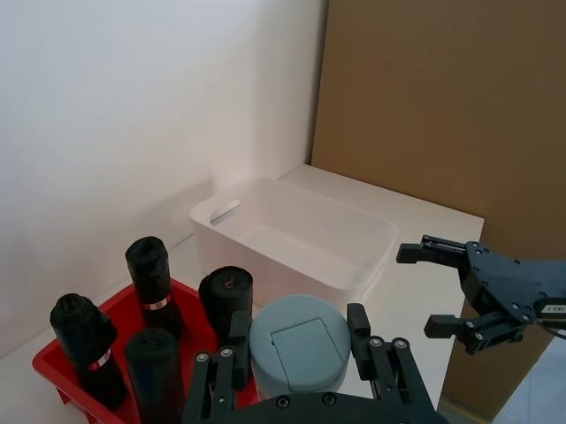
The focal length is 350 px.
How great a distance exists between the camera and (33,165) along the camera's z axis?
0.404 meters

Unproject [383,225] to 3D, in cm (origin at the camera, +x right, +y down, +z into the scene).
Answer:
(16.2, 3.1, 57.3)

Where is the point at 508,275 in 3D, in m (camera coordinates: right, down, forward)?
(0.180, 0.055, 0.278)

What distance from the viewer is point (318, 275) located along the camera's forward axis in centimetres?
61.5

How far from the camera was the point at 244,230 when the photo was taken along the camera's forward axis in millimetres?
694

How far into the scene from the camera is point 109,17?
1.391ft

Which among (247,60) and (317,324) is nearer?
(317,324)

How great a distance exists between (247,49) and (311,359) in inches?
24.58

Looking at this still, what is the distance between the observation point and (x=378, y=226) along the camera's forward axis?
58.1 cm

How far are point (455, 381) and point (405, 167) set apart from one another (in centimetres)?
68.6

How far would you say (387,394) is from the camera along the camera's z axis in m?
0.137

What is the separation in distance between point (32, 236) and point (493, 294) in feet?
1.639

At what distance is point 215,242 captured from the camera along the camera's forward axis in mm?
529

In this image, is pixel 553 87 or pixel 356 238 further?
pixel 553 87

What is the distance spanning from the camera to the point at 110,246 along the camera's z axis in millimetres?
535

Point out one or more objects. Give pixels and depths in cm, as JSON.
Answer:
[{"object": "brown board", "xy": [424, 106], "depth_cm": 78.7}]

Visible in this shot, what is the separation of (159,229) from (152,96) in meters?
0.227

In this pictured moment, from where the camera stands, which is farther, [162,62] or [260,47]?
[260,47]
